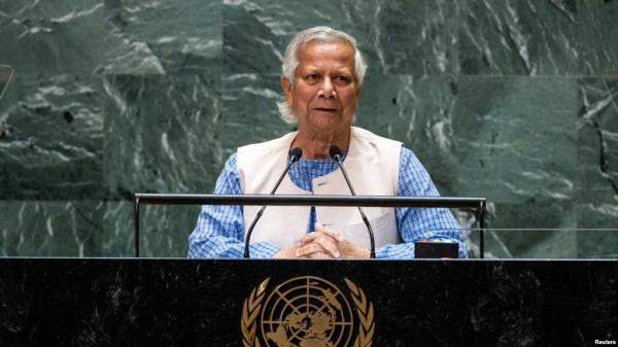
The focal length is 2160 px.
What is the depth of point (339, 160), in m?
6.812
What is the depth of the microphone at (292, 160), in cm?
657.0
